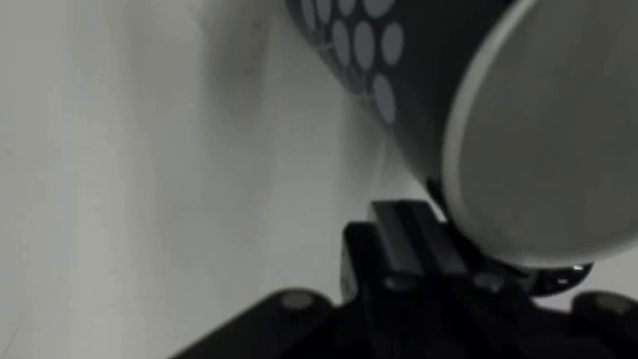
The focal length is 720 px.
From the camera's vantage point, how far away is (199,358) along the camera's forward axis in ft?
0.34

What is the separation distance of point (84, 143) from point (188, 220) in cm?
4.7

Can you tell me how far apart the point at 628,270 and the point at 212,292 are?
0.20 meters

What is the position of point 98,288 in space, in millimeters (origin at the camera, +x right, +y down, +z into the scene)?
(-78, 38, 251)

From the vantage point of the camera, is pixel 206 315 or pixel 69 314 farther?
pixel 206 315

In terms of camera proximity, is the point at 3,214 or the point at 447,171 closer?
the point at 447,171

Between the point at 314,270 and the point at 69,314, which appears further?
the point at 314,270

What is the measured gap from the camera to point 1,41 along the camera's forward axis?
19.1 cm

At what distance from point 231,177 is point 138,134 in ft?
0.12

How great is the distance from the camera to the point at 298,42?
8.78 inches

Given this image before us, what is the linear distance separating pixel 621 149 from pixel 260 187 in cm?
11.9

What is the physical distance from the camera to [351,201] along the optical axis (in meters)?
0.27

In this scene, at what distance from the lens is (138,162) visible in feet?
0.75

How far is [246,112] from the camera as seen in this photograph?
231mm

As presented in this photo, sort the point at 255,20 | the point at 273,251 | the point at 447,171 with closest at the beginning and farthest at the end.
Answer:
the point at 447,171
the point at 255,20
the point at 273,251

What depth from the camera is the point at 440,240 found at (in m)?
0.15

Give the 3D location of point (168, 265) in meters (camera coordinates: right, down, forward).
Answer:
(-0.054, 0.031, 0.256)

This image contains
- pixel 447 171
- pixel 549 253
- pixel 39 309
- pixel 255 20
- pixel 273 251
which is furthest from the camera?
pixel 273 251

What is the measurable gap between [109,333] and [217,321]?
0.04m

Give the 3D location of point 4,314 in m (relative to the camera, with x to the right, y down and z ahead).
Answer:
(-0.108, 0.046, 0.243)

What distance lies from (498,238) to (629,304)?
30 mm

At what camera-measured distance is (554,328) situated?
0.12 m

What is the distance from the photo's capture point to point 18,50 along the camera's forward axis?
0.19 m
